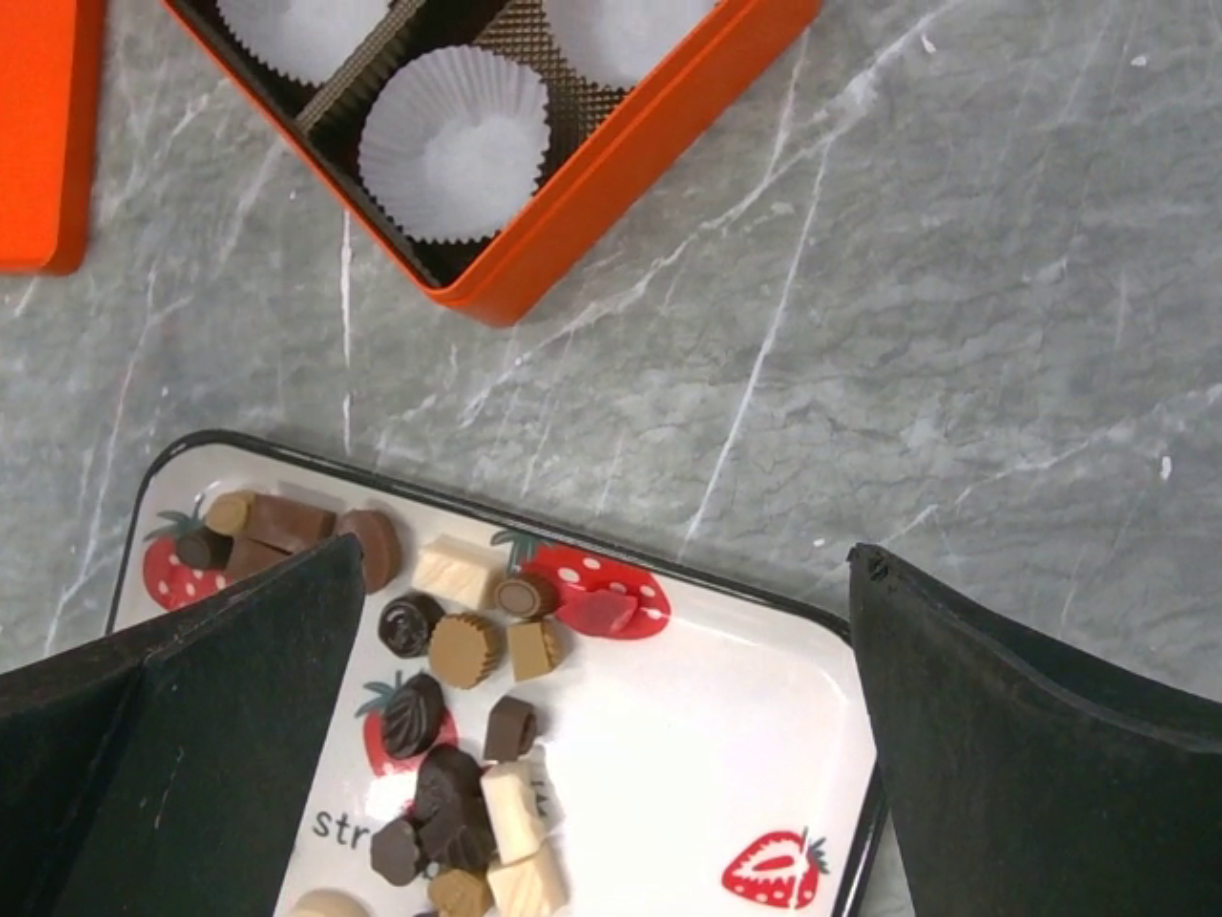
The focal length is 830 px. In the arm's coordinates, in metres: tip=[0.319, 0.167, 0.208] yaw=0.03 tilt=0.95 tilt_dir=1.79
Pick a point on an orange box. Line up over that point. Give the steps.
Orange box: at (667, 109)
Spot straight below the gripper: (740, 524)
Error right in the picture ≈ -0.020 m
Error up in the picture ≈ 0.156 m
Picture right, in the arm's axes = (cos(yaw), sin(yaw)) = (cos(0.03), sin(0.03)) = (1.000, 0.030)
Picture up, in the arm's axes = (-sin(yaw), cos(yaw)) = (-0.030, 1.000)
Move = error right · picture right + error up · picture up = -0.020 · (1.000, 0.030) + 0.156 · (-0.030, 1.000) = (-0.025, 0.155) m
New position = tip + move = (0.319, 0.167) + (-0.025, 0.155) = (0.294, 0.322) m
Length of the move = √((-0.025)² + 0.155²) = 0.157 m
Lined up to begin with (within 0.02 m)? 0.157 ≥ 0.02, so no
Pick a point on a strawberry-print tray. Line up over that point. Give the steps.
Strawberry-print tray: at (701, 759)
Spot straight below the gripper: (740, 524)
Error right in the picture ≈ -0.016 m
Error up in the picture ≈ -0.096 m
Picture right, in the arm's axes = (cos(yaw), sin(yaw)) = (cos(0.03), sin(0.03)) = (1.000, 0.030)
Picture up, in the arm's axes = (-sin(yaw), cos(yaw)) = (-0.030, 1.000)
Move = error right · picture right + error up · picture up = -0.016 · (1.000, 0.030) + (-0.096) · (-0.030, 1.000) = (-0.013, -0.096) m
New position = tip + move = (0.319, 0.167) + (-0.013, -0.096) = (0.306, 0.071) m
Length of the move = √((-0.013)² + (-0.096)²) = 0.097 m
Lined up to begin with (within 0.02 m)? 0.097 ≥ 0.02, so no
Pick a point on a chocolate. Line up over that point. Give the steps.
Chocolate: at (409, 619)
Spot straight below the gripper: (740, 524)
Error right in the picture ≈ -0.140 m
Error up in the picture ≈ -0.042 m
Picture right, in the arm's axes = (cos(yaw), sin(yaw)) = (cos(0.03), sin(0.03)) = (1.000, 0.030)
Picture up, in the arm's axes = (-sin(yaw), cos(yaw)) = (-0.030, 1.000)
Move = error right · picture right + error up · picture up = -0.140 · (1.000, 0.030) + (-0.042) · (-0.030, 1.000) = (-0.139, -0.046) m
New position = tip + move = (0.319, 0.167) + (-0.139, -0.046) = (0.180, 0.121) m
Length of the move = √((-0.139)² + (-0.046)²) = 0.146 m
Lined up to begin with (within 0.02 m)? 0.146 ≥ 0.02, so no
